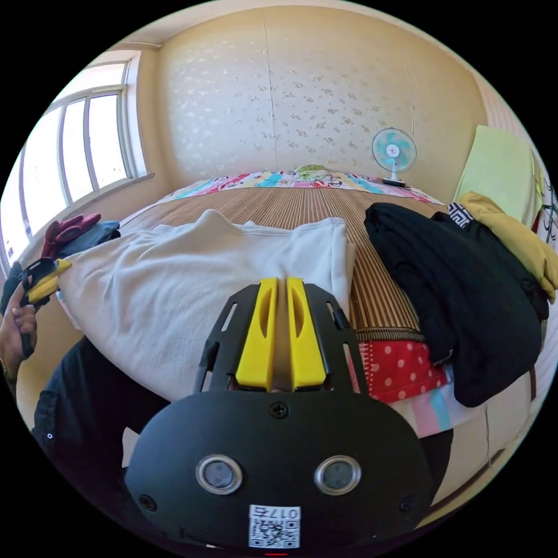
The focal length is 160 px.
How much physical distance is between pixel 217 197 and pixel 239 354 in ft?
2.731

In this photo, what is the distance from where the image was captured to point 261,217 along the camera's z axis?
423 mm

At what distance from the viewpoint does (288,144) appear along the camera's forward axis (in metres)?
1.174

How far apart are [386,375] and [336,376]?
10.0 cm

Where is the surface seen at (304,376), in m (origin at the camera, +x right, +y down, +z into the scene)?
(0.011, 0.038, 0.061)

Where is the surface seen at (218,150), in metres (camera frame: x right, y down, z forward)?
(-0.625, -1.378, 1.264)

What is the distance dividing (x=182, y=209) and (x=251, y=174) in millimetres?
1004

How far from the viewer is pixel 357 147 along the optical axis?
1069 millimetres

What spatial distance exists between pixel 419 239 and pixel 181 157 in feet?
7.318

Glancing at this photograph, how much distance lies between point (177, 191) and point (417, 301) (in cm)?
175.9

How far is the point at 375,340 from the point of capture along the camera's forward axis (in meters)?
0.141

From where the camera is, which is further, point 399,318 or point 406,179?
point 406,179

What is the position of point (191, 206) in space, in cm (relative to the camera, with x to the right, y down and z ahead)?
(-39.9, -35.6, 63.0)

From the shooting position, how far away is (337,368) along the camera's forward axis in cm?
6.3

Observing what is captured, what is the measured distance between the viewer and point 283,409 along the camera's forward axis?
1.84 inches

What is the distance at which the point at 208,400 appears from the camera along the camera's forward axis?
46mm

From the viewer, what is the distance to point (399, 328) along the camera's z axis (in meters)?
0.147

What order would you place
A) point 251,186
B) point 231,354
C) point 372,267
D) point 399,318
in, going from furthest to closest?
point 251,186 → point 372,267 → point 399,318 → point 231,354

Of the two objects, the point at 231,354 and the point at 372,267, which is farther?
the point at 372,267

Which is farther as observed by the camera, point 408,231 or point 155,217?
point 155,217

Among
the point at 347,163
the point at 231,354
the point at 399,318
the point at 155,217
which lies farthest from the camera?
the point at 347,163

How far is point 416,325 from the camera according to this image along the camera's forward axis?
14.8cm

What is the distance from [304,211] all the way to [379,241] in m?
0.255
